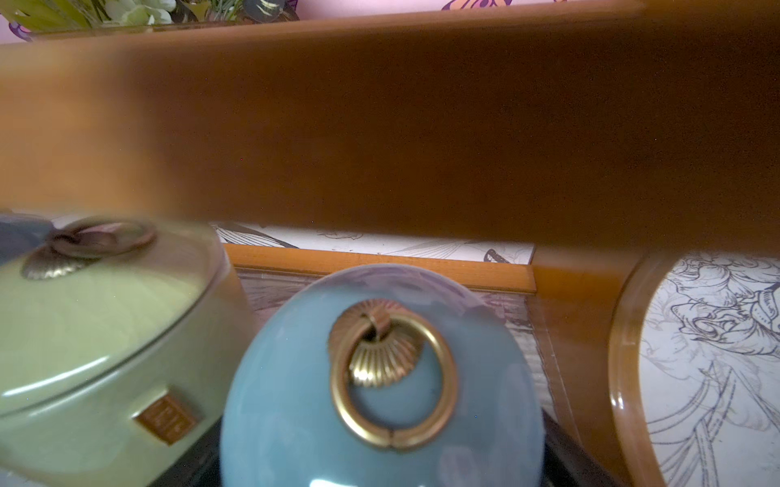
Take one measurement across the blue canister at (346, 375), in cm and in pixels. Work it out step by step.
Real size ≈ 7.6 cm
Opposite edges: (235, 375), (531, 375)
Size in pixels = 531 − 235 = 296 px
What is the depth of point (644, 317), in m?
0.101
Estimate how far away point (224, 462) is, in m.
0.061
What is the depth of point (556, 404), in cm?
14.3
